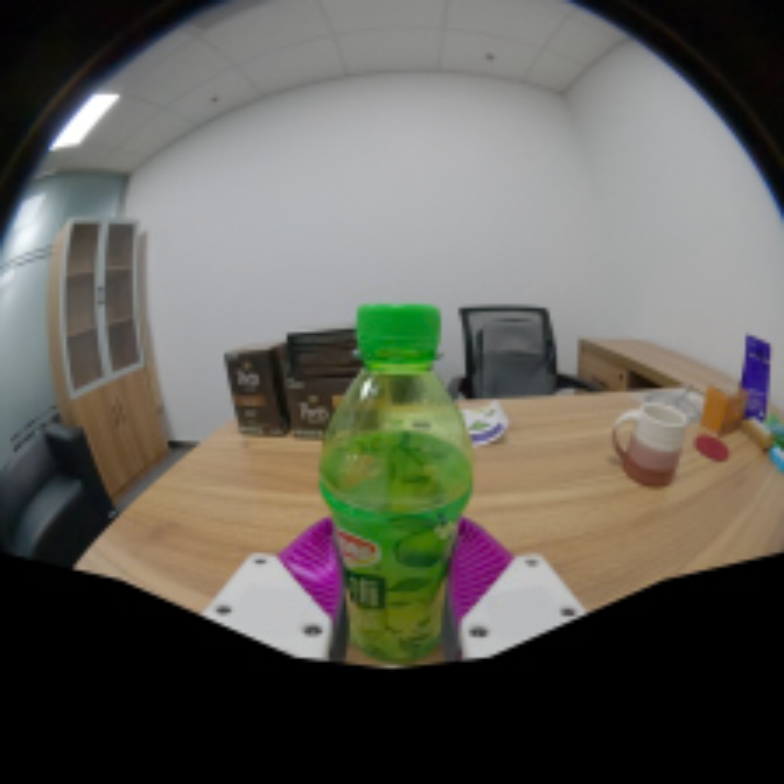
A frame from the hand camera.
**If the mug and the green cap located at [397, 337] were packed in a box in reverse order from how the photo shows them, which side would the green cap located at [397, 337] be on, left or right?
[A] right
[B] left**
[A] right

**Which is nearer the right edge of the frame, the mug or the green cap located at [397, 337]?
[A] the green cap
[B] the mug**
[B] the mug

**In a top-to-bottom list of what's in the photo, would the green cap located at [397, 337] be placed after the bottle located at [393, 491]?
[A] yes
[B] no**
[B] no

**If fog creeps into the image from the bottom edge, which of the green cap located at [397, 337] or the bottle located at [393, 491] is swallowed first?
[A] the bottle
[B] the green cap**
[A] the bottle

